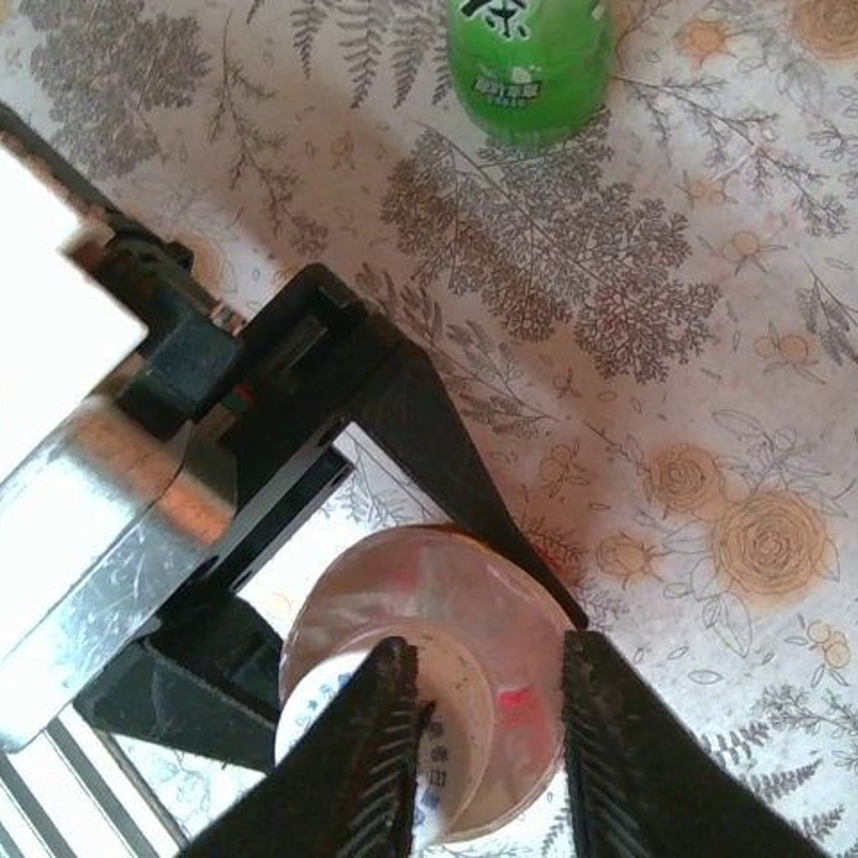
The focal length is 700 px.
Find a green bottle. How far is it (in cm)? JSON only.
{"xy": [529, 61], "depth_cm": 24.1}
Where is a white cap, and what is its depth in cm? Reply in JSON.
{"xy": [449, 724], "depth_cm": 9.6}
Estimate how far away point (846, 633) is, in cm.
26.3
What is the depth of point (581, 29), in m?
0.237
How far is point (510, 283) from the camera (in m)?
0.295
